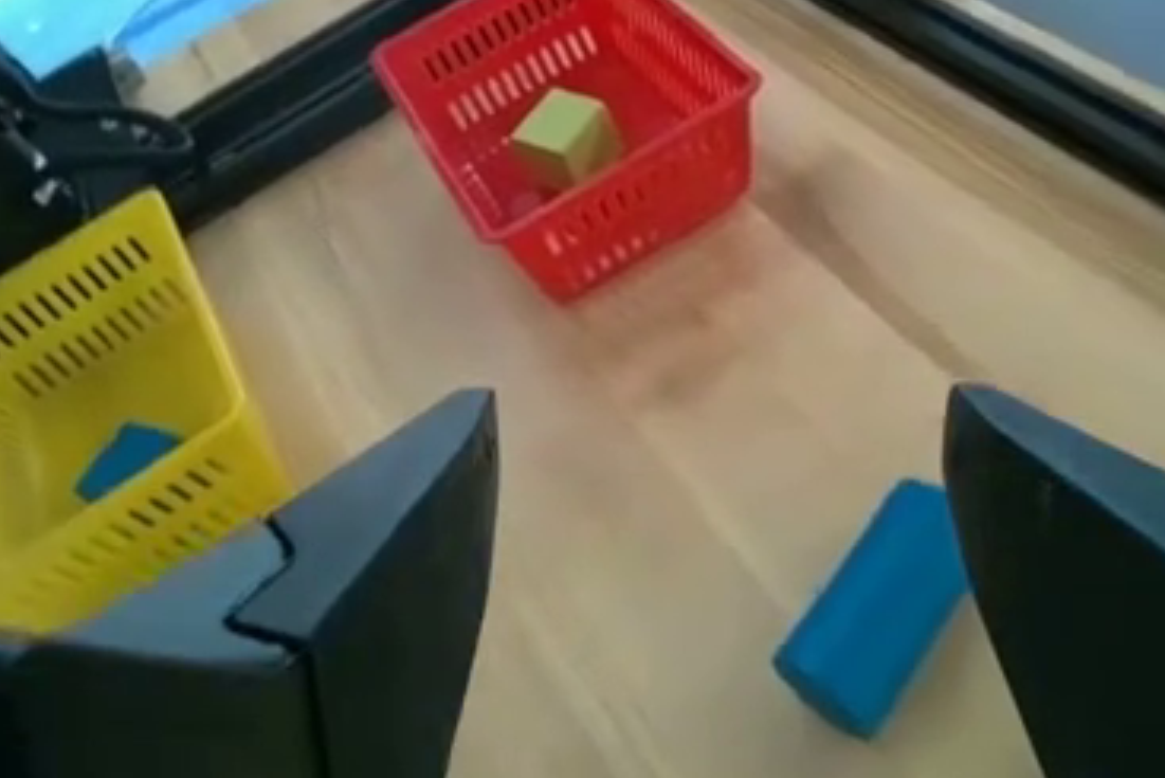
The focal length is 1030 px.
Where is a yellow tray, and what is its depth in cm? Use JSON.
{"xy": [77, 411], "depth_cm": 43.4}
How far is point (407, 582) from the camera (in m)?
0.08
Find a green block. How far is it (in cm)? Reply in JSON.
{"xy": [563, 134], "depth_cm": 41.9}
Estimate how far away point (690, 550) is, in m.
0.32
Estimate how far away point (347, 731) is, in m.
0.07
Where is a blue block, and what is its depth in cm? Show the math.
Position in the image: (874, 601)
Edge pixels: (836, 572), (937, 639)
Span in pixels = √((937 - 836)² + (639 - 572)²) = 121 px
Physical span ≈ 2.9 cm
Depth = focal length × physical span / span in pixels = 1030 × 2.9 / 121 = 24.7 cm
